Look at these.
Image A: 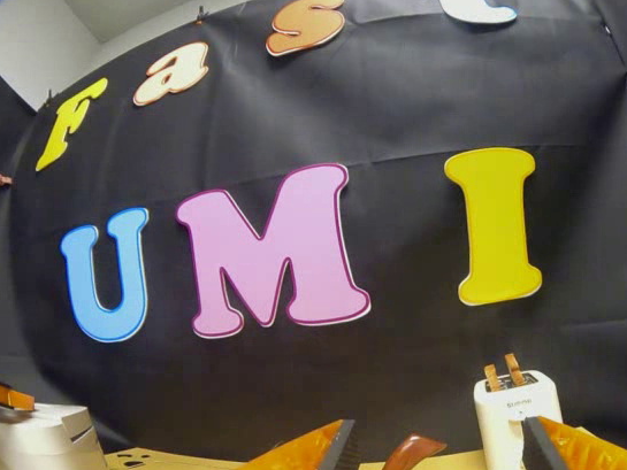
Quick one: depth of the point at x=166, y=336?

Around 71.7 cm.

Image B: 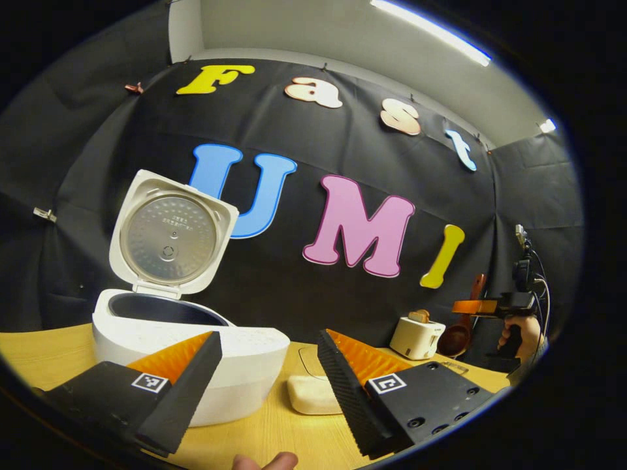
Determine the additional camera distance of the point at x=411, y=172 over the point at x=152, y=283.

Around 39.6 cm.

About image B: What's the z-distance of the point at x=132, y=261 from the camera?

Around 27.6 cm.

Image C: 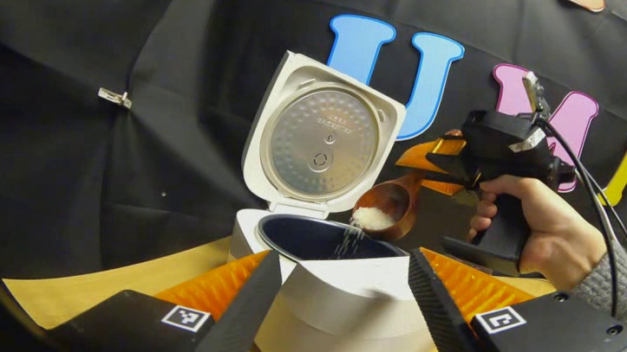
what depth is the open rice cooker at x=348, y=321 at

Around 16.0 cm.

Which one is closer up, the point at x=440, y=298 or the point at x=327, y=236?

The point at x=440, y=298.

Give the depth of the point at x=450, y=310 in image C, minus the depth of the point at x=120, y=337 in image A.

-64.6 cm.

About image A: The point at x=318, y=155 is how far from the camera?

Around 70.0 cm.

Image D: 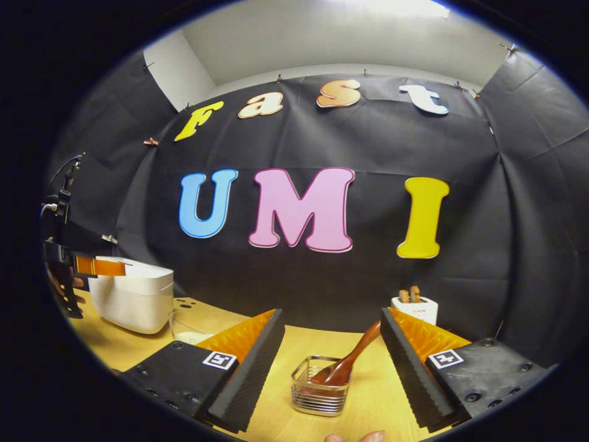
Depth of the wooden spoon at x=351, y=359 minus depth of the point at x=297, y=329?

Around -42.1 cm.

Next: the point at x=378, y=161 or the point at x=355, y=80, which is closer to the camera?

The point at x=378, y=161.

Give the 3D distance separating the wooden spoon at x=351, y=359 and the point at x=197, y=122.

Around 129.5 cm.

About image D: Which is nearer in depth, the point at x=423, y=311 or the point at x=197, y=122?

The point at x=423, y=311.

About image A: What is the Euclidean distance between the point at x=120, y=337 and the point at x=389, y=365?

Around 60.1 cm.

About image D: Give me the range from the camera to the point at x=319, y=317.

Around 62.9 cm.

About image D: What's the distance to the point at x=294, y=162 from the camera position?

Around 70.3 cm.

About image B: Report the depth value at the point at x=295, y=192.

Around 61.8 cm.

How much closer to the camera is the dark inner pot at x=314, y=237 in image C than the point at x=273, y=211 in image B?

17.3 cm.

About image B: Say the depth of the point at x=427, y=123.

Around 75.0 cm.

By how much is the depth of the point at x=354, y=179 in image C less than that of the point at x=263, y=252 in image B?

11.4 cm.

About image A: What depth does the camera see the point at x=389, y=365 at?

Around 61.6 cm.

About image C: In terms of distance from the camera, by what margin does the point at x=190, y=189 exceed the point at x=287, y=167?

Around 31.1 cm.

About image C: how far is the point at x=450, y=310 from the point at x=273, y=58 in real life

Around 70.9 cm.

